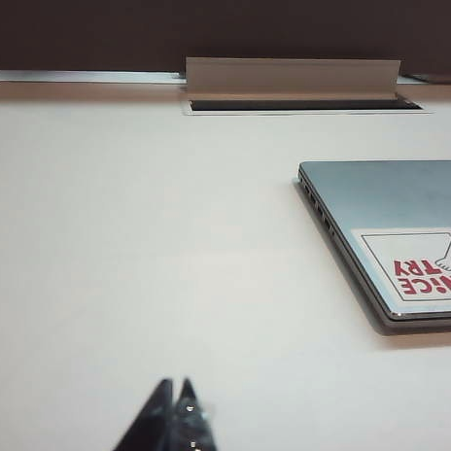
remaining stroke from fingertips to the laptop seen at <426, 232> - 25.8 centimeters
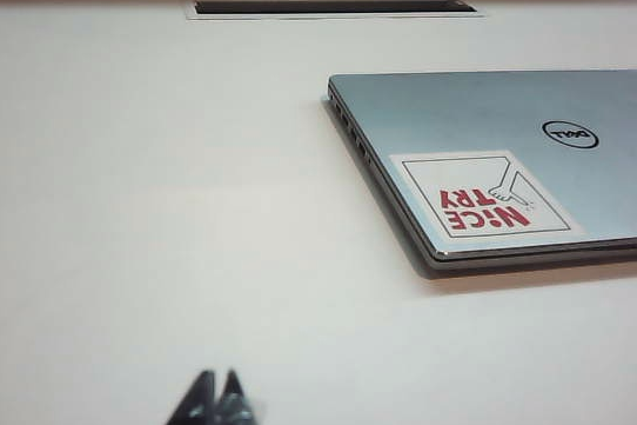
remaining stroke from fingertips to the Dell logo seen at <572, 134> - 31.4 centimeters
